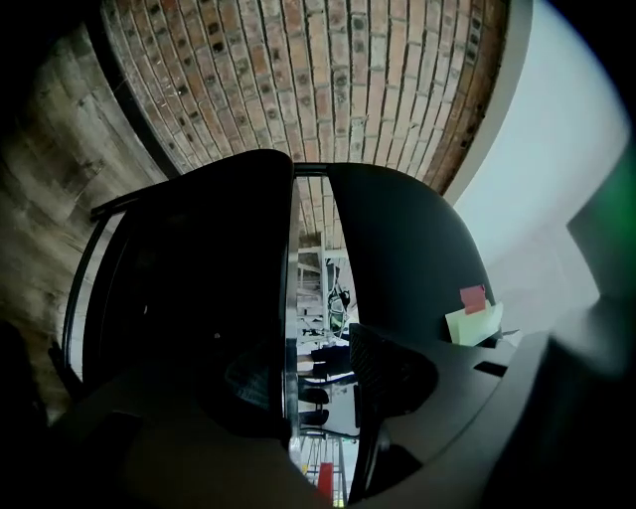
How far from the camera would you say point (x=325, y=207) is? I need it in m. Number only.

0.784

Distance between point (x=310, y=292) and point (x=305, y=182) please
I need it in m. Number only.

0.583

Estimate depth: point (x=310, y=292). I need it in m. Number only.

0.839

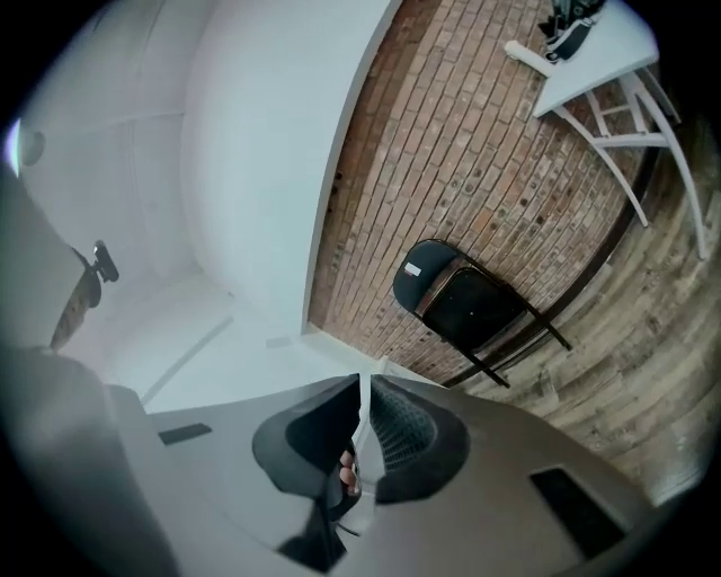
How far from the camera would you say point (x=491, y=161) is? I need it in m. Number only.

0.472

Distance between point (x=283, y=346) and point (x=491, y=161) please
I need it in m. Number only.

1.768

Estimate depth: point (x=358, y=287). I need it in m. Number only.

1.062

